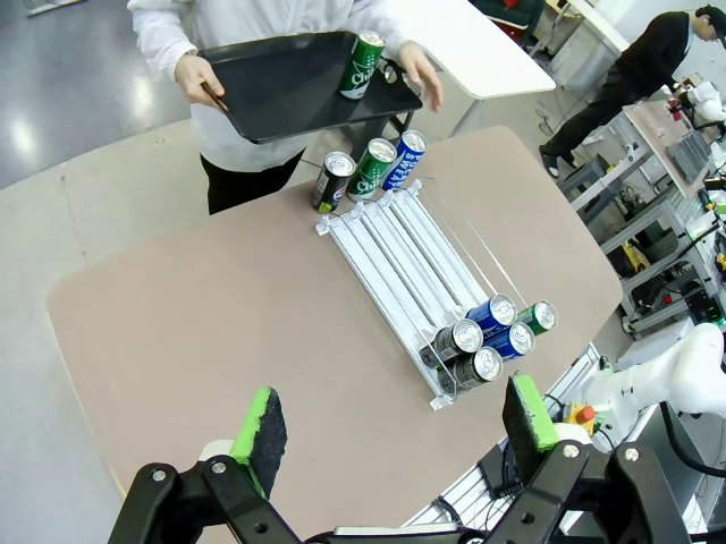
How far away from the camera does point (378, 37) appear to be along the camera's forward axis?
0.634 metres

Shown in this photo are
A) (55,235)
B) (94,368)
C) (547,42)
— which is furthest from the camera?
(547,42)

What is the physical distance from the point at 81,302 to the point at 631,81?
2.592m

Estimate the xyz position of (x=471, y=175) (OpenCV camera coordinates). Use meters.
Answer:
(0.258, -0.242, 0.929)

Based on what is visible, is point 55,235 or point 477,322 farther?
point 55,235

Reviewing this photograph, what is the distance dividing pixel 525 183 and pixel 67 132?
77.56 inches

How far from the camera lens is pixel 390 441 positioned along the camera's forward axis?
2.012ft

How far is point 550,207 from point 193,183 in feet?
4.647

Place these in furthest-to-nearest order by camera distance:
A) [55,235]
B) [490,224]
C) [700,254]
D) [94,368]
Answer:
[700,254], [55,235], [490,224], [94,368]

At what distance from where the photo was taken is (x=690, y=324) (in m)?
1.785

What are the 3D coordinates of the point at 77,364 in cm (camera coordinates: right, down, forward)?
(-42.1, 12.9, 49.6)

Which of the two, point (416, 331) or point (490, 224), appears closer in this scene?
point (416, 331)

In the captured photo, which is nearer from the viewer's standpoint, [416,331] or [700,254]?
[416,331]

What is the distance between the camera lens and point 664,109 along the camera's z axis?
1.970m

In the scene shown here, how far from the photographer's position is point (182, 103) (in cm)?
180.8

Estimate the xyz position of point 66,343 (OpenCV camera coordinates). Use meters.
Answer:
(-0.445, 0.101, 0.500)

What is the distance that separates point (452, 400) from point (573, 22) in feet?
13.406

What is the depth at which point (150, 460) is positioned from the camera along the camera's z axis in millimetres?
483

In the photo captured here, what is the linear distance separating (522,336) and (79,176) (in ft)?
5.942

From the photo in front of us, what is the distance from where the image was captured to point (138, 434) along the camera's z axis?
492 mm

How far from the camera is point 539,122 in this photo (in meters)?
2.908

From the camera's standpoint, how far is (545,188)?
1023 mm

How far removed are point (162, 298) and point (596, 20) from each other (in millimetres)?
3921
